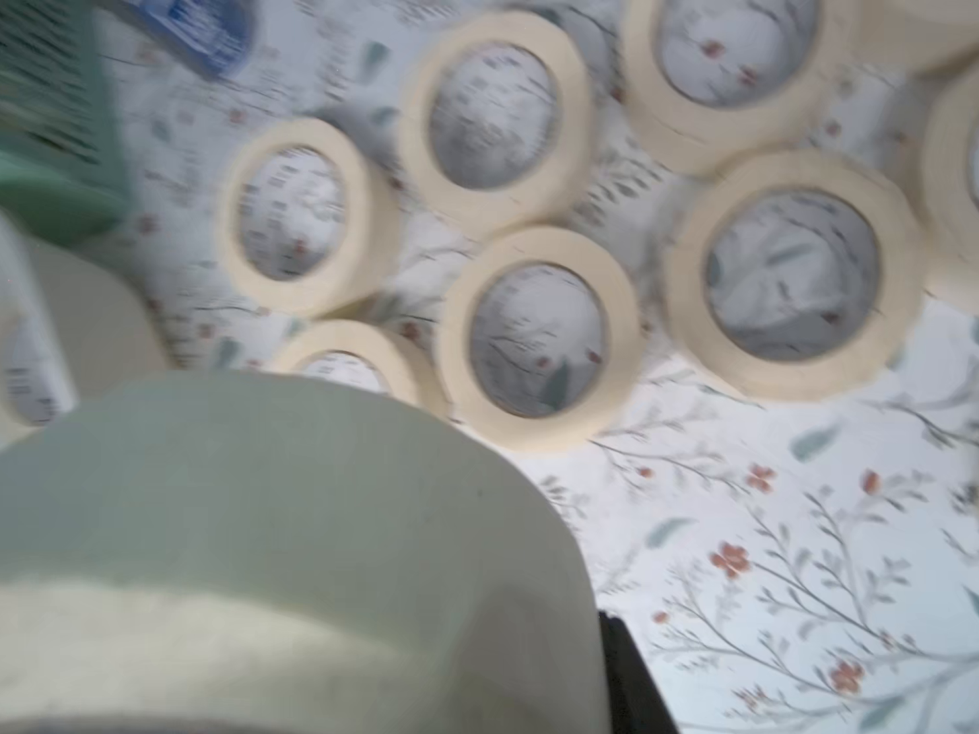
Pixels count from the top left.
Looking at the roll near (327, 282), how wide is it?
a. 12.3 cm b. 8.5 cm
a

